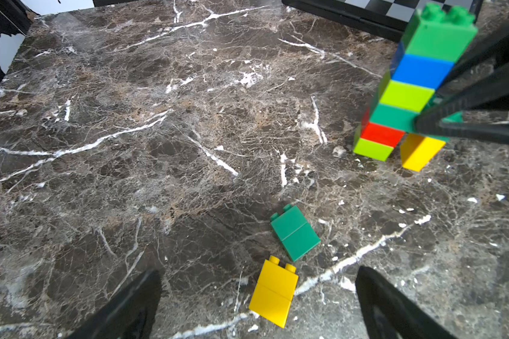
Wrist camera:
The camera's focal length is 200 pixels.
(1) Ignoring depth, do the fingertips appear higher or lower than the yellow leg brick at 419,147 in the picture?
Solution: lower
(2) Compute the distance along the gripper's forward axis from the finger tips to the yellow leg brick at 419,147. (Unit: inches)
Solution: 4.4 in
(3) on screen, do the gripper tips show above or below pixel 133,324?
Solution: above
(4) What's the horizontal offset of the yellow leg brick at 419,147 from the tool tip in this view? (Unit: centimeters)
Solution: 15.5 cm right
